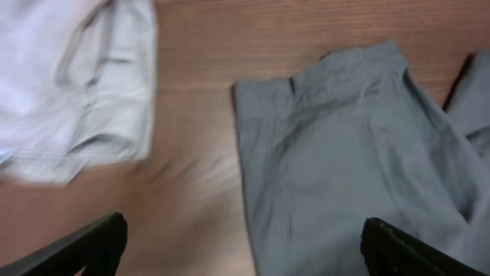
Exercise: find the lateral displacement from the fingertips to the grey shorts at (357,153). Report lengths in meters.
0.153 right
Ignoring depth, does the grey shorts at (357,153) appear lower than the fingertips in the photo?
no
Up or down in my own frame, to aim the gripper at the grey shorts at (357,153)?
down
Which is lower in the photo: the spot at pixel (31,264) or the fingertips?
the spot at pixel (31,264)
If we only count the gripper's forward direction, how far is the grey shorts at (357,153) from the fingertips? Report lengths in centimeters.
22.6
